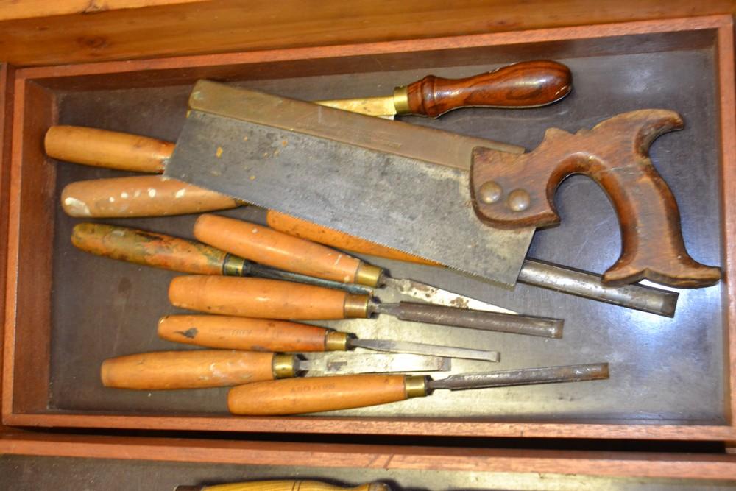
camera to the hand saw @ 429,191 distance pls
Roughly 63.3 centimeters from the viewpoint.
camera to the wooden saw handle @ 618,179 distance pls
Roughly 60.3 centimeters from the viewpoint.
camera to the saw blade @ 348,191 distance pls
Roughly 64.3 centimeters from the viewpoint.
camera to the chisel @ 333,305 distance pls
Roughly 64.6 centimeters from the viewpoint.
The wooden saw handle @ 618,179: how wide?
I'd estimate 10.8 centimeters.
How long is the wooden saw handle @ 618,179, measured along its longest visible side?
Maybe 17.3 centimeters.
